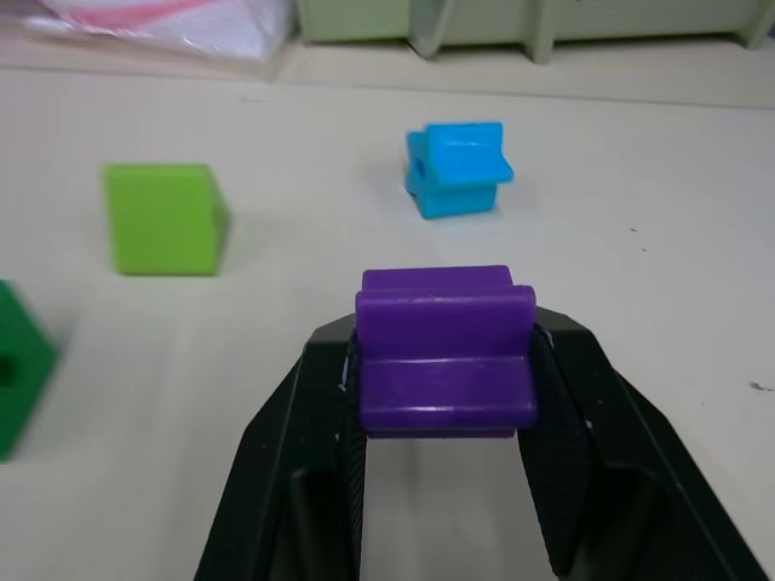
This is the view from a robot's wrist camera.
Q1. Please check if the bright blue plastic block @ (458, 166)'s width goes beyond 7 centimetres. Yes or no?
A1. no

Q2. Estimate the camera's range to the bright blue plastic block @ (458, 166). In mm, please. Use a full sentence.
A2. From where the picture was taken, the bright blue plastic block @ (458, 166) is about 172 millimetres away.

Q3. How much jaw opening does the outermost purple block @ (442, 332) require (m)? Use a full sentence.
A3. To grasp the outermost purple block @ (442, 332), the gripper must open about 0.028 metres.

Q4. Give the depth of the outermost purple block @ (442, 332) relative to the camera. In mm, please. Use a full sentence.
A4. The estimated depth of the outermost purple block @ (442, 332) from the camera is 79 millimetres.

